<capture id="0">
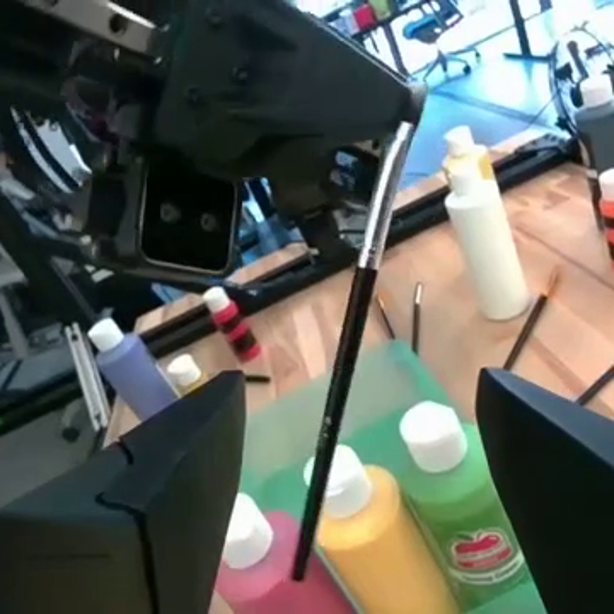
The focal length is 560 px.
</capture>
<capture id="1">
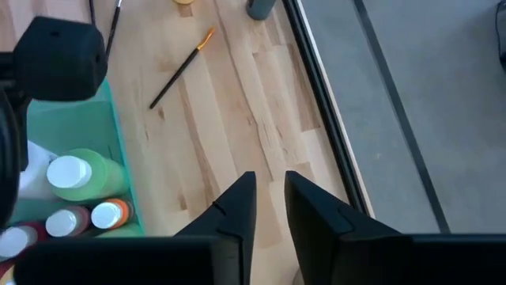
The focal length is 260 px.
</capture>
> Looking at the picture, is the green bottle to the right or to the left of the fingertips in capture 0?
Right.
